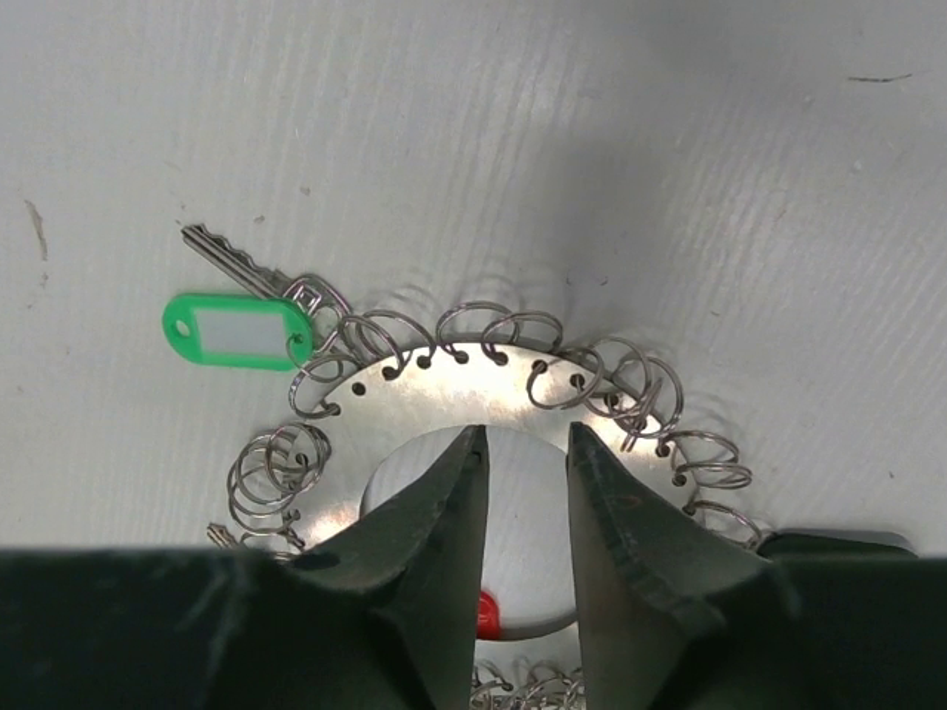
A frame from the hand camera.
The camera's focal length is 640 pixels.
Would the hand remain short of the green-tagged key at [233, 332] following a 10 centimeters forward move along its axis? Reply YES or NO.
NO.
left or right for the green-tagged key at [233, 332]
Left.
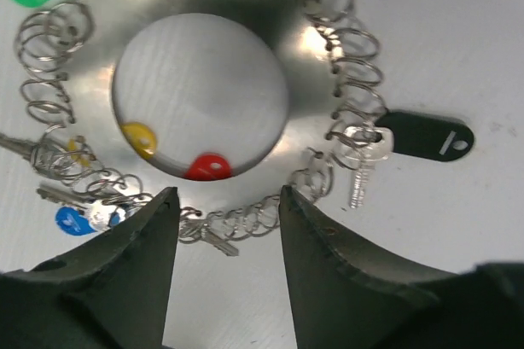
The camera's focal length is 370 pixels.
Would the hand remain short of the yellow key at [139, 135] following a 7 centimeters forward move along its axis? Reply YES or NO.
NO.
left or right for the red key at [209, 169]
Left.
